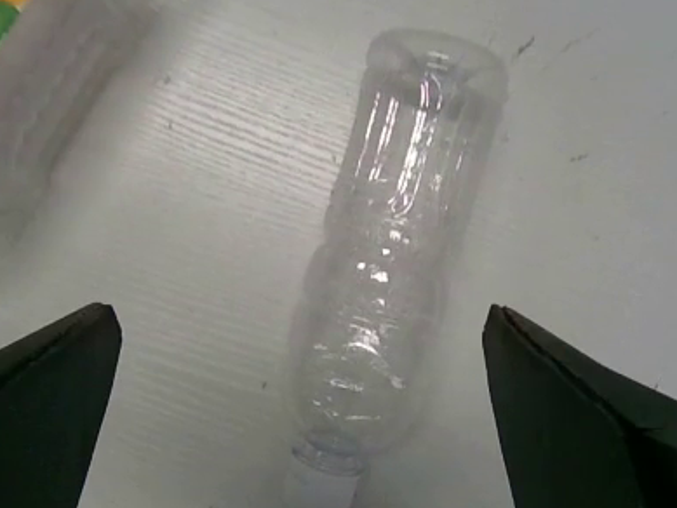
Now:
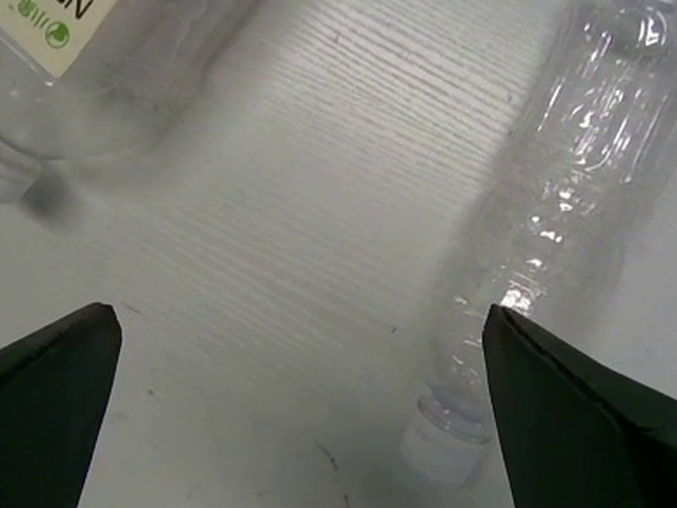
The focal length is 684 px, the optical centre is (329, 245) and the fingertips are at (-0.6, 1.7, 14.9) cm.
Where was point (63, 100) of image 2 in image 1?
out of view
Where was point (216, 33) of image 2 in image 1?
[55, 136]
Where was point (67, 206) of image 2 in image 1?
out of view
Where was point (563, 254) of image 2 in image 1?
[402, 289]
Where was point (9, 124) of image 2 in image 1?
out of view
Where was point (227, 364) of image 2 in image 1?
[111, 447]
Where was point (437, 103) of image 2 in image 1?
[270, 172]
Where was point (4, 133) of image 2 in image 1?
out of view
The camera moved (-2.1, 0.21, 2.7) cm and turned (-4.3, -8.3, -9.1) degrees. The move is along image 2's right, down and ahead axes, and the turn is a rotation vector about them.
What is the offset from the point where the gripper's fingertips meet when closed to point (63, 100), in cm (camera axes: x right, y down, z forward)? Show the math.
Same point in image 1: out of view, so can't triangulate
Estimated depth ≈ 24.9 cm
Right of the camera = (x - centre x) × depth / focal length = (63 - 329) × 24.9 / 684 = -9.7 cm
Down from the camera = (y - centre y) × depth / focal length = (100 - 245) × 24.9 / 684 = -5.3 cm
From the fingertips = (right, down, depth) - fingertips = (-9.7, -5.3, 24.9) - (-0.6, 1.7, 14.9) = (-9.1, -7.0, 10.0) cm
If I closed now, would that point be between the fingertips? no
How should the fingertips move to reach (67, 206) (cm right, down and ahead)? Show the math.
Same point in image 1: out of view, so can't triangulate
Estimated depth ≈ 33.1 cm
Right of the camera = (x - centre x) × depth / focal length = (67 - 329) × 33.1 / 684 = -12.7 cm
Down from the camera = (y - centre y) × depth / focal length = (206 - 245) × 33.1 / 684 = -1.9 cm
From the fingertips = (right, down, depth) - fingertips = (-12.7, -1.9, 33.1) - (-0.6, 1.7, 14.9) = (-12.1, -3.6, 18.2) cm
If I closed now, would that point be between the fingertips? no
